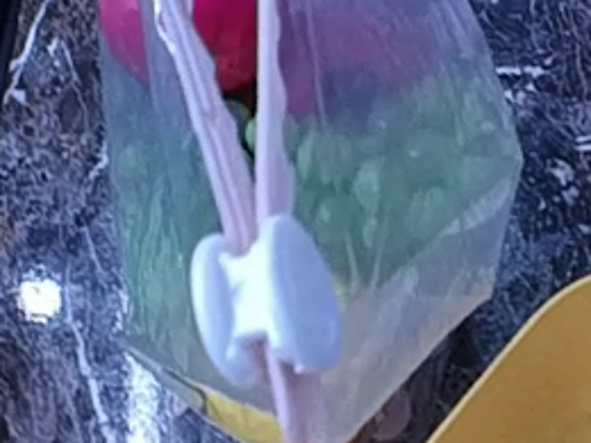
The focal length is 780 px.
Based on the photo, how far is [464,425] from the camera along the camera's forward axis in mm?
248

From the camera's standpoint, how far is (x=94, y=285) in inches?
16.23

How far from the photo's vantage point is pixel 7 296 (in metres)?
0.42

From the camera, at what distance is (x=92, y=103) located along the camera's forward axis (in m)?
0.47

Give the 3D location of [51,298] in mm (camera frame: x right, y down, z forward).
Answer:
(-134, 43, 414)

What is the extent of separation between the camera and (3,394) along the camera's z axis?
393 mm

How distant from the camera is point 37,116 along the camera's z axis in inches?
18.67

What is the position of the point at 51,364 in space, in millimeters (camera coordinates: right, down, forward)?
(-130, 76, 396)

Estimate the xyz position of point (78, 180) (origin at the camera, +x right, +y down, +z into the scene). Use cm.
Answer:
(-12.7, -2.2, 44.5)

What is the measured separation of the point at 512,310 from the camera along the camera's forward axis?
36.1 centimetres

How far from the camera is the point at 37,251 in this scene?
16.88 inches

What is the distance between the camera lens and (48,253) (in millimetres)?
427
